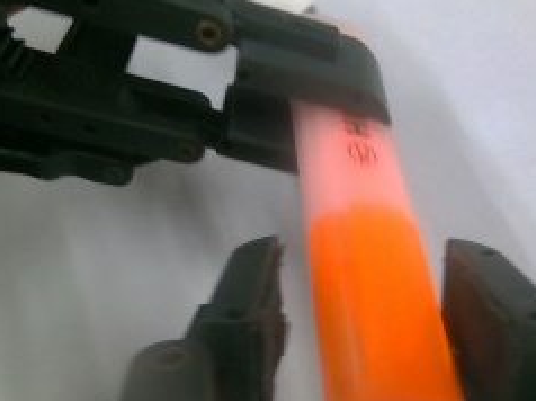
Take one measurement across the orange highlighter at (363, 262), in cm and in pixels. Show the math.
True span ≈ 2.1 cm
Edges: (311, 269), (423, 256)
Apparent span = √((423 − 311)² + (269 − 256)²) = 113 px
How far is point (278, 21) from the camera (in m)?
0.12
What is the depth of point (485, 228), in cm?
16.4
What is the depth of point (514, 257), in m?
0.16
